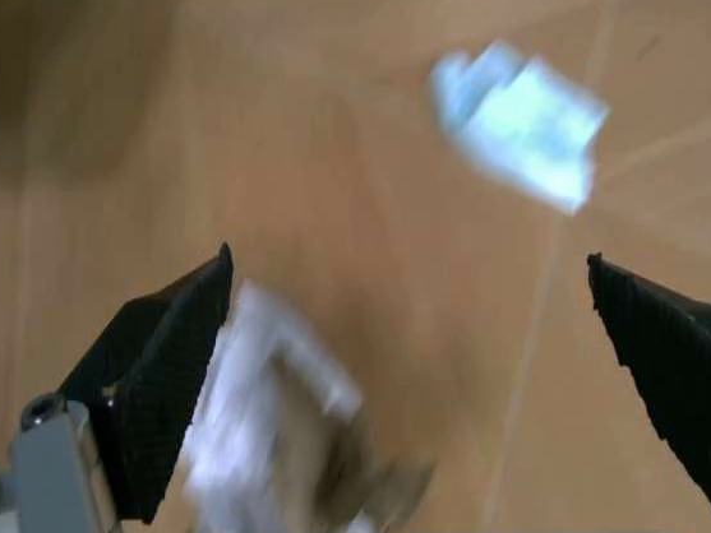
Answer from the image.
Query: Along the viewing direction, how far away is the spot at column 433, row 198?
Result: Roughly 13.8 in
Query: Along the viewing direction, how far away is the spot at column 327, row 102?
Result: Roughly 15.4 in
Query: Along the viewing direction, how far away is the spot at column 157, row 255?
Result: Roughly 13.7 in
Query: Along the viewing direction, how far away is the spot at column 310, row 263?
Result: Roughly 13.3 in
